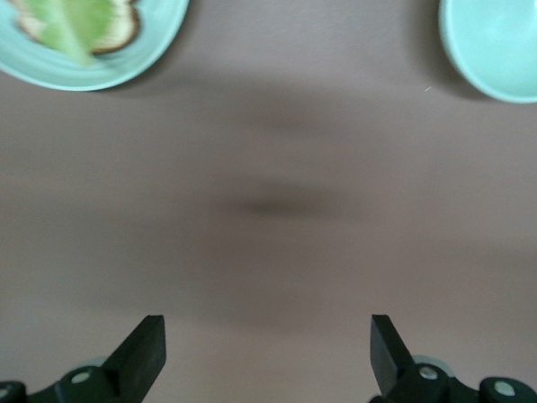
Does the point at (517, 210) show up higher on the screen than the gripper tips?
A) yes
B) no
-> A)
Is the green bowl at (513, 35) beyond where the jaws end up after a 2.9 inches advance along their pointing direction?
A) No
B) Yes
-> B)
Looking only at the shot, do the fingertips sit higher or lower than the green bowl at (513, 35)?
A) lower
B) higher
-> A)
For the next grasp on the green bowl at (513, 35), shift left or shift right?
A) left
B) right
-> B)
